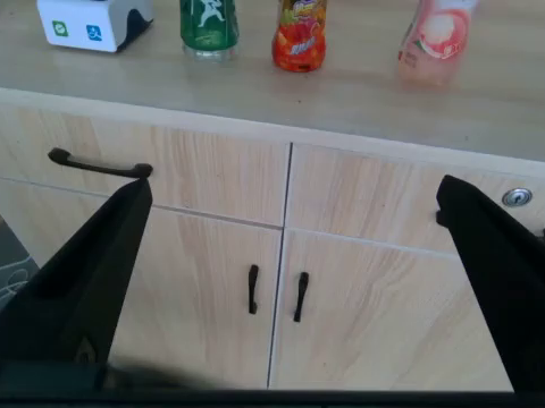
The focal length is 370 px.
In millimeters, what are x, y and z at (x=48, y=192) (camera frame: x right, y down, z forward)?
(-287, -15, 469)

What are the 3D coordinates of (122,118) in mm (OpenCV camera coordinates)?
(-151, -86, 370)

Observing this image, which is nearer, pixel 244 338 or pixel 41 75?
pixel 41 75

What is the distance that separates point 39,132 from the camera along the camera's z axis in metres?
0.395

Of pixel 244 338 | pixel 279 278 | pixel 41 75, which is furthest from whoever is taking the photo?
pixel 244 338

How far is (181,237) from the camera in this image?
0.481 m

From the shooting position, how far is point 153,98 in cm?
37.8

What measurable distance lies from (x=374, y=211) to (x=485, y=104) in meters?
0.160

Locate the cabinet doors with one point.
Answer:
(271, 295)

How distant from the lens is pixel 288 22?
36.1 cm

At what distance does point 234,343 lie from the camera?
0.760 meters

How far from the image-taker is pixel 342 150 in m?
0.346

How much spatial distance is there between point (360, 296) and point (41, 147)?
448 mm

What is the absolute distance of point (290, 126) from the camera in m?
0.348

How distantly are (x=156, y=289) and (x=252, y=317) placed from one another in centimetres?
17.5

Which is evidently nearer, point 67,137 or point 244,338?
point 67,137

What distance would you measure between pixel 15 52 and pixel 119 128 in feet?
0.640

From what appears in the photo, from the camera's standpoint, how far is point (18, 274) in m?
1.343
